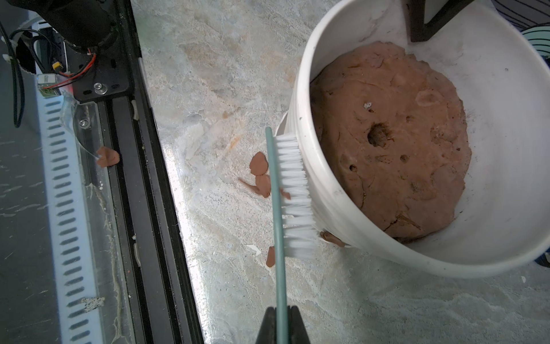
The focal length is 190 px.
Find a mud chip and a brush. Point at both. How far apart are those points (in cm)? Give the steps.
Mud chip: at (107, 156), depth ≈ 24.5 cm
Brush: at (293, 193), depth ≈ 10.2 cm
Offset across the image ≈ 22.6 cm
Depth offset = 24.5 − 10.2 = 14.3 cm
Straight-line distance = √(offset across the image² + depth offset²) = √(22.6² + 14.3²) = 26.7 cm
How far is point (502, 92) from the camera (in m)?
0.160
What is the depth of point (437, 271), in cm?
9.5
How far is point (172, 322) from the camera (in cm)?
23.2
